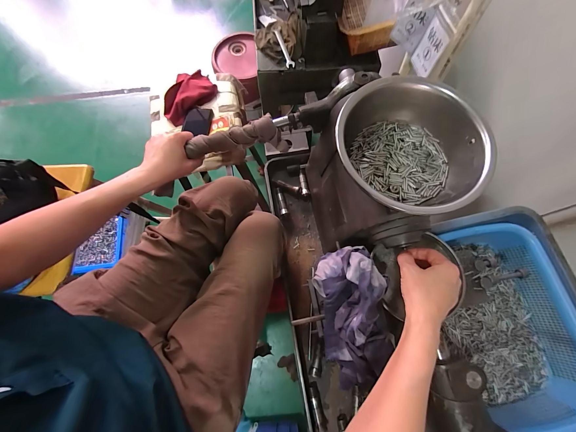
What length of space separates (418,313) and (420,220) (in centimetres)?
12.4

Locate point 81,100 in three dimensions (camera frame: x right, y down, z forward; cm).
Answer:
(-132.0, -73.6, 158.9)

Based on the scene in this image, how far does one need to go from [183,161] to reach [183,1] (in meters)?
2.489

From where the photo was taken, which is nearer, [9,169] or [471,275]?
[471,275]

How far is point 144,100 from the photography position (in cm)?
156.0

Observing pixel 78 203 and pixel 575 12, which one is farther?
pixel 575 12

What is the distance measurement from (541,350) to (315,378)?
44.7 centimetres

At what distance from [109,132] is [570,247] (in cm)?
208.2

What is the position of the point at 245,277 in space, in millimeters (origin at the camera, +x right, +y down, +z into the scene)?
(-73, 107, 431)

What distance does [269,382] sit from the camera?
111.1 centimetres

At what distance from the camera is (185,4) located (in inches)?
82.38

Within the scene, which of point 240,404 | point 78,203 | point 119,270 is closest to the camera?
point 78,203

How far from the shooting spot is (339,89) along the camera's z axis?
1.354ft

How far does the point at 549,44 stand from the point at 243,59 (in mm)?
1178

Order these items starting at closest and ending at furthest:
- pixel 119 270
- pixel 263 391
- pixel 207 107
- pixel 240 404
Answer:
pixel 240 404 < pixel 119 270 < pixel 207 107 < pixel 263 391

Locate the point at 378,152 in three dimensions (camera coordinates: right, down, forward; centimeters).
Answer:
(12.5, -8.8, 34.4)

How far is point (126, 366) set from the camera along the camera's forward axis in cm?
31.8

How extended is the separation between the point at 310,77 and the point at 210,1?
73.22 inches

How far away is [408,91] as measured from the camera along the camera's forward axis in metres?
0.317

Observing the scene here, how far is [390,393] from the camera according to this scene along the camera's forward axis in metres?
0.245

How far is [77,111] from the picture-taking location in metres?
1.574

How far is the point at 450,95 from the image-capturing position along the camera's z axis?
1.009ft

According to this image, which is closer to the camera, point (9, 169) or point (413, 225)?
point (413, 225)
